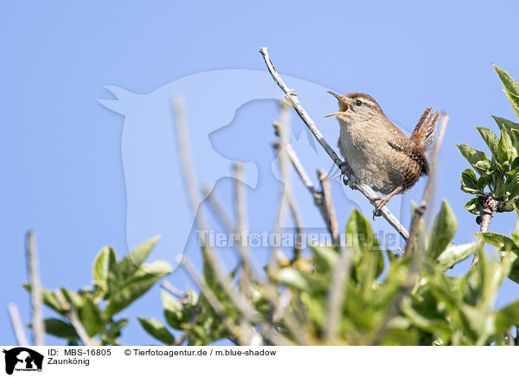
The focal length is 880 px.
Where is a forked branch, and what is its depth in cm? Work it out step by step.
Location: (325, 144)
Endpoints: (259, 51), (405, 239)
Apparent size = sqrt((405 - 259)^2 + (239 - 51)^2) = 238 px
Actual size: about 16.5 cm
Distance = focal length * actual size / apparent size = 880 * 16.5 / 238 = 61.0 cm
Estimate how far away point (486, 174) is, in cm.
67.3
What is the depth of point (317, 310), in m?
0.403
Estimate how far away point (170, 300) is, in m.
0.477
